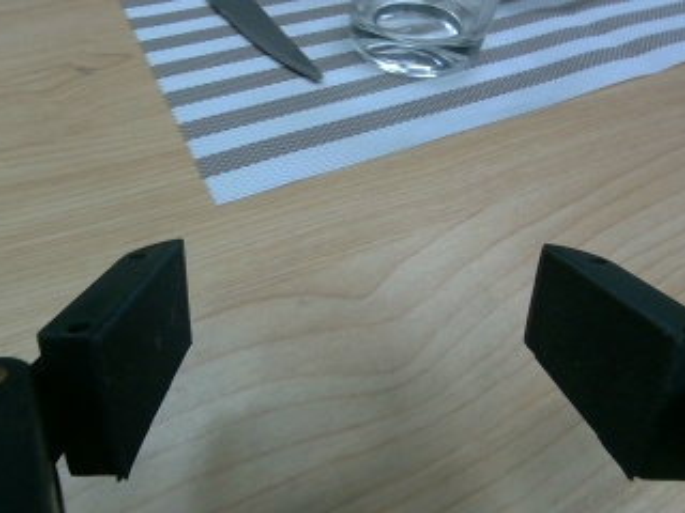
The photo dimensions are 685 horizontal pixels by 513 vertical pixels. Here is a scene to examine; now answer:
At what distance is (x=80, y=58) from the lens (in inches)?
8.09

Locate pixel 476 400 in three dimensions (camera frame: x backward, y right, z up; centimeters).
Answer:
(-12.8, 3.6, -3.9)

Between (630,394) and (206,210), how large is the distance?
13.0 centimetres

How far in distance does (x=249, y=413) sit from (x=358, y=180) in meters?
0.093

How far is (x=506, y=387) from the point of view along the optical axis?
0.430 ft

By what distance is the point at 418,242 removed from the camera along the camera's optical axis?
0.159 m

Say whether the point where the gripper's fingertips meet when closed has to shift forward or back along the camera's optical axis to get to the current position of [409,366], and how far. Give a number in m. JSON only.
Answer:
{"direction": "forward", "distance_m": 0.019}

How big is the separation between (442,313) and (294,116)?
10.4 cm

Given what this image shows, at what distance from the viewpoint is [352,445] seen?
0.118 metres

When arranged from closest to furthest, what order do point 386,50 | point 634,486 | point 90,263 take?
point 634,486 → point 90,263 → point 386,50

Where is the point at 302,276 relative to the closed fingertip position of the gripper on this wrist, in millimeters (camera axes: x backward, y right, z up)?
(-34, -17, 0)

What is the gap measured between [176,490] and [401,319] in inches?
2.97

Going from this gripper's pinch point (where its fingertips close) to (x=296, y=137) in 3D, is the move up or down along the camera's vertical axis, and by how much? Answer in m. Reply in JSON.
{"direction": "up", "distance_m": 0.054}

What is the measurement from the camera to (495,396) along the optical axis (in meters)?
0.129

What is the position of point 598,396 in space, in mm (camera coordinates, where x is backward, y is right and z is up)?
(-84, 45, -25)

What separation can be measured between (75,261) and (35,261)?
0.013 metres

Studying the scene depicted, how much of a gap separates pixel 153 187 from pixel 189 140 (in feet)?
0.089

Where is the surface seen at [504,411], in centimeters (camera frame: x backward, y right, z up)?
(-12.7, 4.3, -4.2)

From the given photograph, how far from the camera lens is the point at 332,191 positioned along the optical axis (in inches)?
6.67

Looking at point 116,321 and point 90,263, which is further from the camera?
point 90,263

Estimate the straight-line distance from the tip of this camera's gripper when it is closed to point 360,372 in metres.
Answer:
0.031

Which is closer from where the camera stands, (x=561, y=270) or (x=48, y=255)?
(x=561, y=270)

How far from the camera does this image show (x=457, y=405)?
0.127m

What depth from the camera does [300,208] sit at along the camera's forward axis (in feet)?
0.535

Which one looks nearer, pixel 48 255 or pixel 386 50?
pixel 48 255

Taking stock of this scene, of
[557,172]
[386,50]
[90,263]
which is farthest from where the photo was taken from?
[386,50]

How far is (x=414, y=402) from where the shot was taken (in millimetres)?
126
